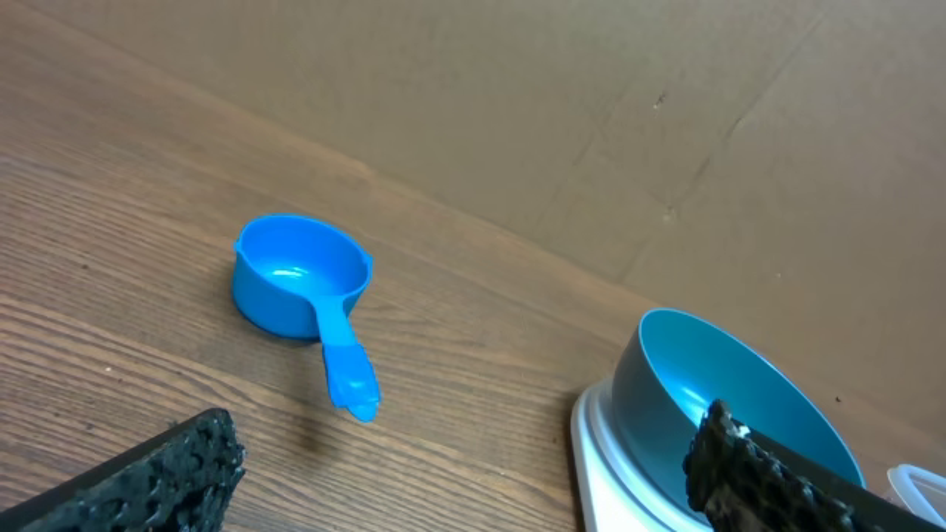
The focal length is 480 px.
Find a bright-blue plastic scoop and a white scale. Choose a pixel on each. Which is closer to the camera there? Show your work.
Bright-blue plastic scoop: at (303, 265), depth ≈ 36.1 cm
White scale: at (625, 504), depth ≈ 30.7 cm
Compare the depths: 30.7 < 36.1
Answer: white scale
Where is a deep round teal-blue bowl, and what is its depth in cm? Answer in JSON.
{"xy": [688, 367], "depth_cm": 40.3}
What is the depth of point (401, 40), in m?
0.534
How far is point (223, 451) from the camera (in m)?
0.091
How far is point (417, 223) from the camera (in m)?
0.534
